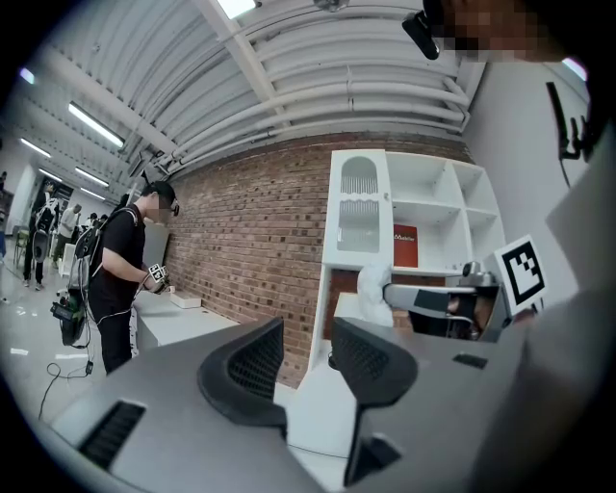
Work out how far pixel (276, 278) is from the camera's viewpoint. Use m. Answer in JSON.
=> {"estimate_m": 1.03}
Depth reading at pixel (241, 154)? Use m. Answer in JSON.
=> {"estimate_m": 1.55}
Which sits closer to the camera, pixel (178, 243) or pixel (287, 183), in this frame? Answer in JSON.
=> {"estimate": "pixel (287, 183)"}
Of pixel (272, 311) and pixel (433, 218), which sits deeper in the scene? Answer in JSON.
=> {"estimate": "pixel (272, 311)"}
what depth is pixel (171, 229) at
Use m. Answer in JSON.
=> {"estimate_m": 1.66}
